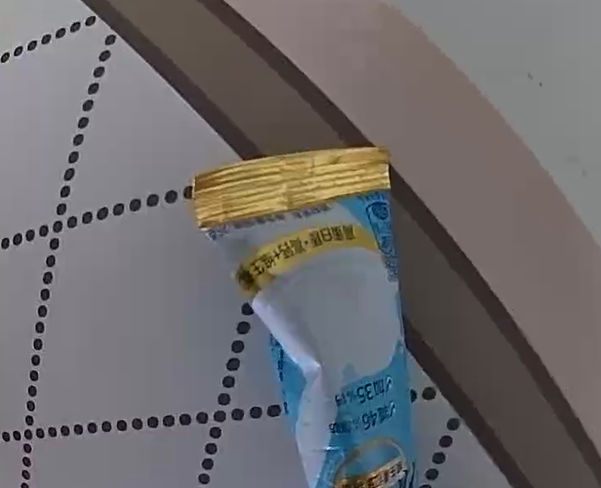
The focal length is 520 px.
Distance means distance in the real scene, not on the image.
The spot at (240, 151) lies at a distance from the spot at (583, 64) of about 3.6 inches.
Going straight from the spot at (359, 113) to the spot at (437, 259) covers 1.5 inches.
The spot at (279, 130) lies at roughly 4.8 inches from the camera.
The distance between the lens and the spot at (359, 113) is 4.7 inches.
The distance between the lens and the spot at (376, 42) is 4.7 inches.
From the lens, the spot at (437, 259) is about 4.7 inches away.
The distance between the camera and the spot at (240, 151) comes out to 4.8 inches.
